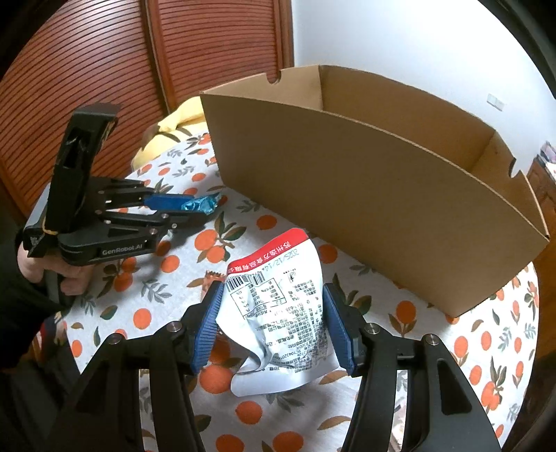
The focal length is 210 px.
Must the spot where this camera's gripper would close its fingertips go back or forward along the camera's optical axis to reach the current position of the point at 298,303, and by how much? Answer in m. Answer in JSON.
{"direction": "back", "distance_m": 0.031}

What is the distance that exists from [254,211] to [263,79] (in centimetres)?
16.2

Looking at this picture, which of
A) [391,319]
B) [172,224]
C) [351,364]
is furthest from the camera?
[172,224]

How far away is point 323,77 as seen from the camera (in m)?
0.283

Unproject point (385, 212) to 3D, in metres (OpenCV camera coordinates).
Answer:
(0.074, -0.012, 0.125)

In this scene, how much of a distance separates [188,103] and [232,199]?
1.716ft

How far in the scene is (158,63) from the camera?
1.623 feet

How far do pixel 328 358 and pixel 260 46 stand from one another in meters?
1.201

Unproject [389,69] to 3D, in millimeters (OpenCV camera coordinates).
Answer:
(990, -1362, 1226)

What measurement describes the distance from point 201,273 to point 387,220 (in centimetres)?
15.8

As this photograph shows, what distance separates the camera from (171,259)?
0.195m

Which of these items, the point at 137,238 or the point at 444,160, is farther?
the point at 137,238

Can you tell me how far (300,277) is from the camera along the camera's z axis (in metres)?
0.104

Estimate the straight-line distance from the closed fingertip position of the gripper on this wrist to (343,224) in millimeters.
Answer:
77

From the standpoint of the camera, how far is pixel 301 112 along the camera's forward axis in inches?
4.56

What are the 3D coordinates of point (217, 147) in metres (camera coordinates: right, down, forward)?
(-0.059, -0.090, 0.213)

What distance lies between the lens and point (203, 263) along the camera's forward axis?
0.191 m

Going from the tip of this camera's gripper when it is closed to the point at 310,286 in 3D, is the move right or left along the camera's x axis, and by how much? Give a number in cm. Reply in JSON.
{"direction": "right", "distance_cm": 1.8}

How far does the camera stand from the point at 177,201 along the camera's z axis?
206 millimetres

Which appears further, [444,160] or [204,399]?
[204,399]

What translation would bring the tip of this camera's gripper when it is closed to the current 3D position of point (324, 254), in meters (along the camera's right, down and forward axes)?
(0.046, -0.015, 0.060)

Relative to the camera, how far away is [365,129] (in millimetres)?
97

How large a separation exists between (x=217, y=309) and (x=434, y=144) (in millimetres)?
341

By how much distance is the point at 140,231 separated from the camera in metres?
0.140

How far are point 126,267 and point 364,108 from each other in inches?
15.46

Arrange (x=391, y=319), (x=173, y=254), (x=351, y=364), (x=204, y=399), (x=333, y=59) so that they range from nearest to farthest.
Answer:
(x=351, y=364), (x=204, y=399), (x=391, y=319), (x=173, y=254), (x=333, y=59)

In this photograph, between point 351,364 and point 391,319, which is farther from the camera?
point 391,319
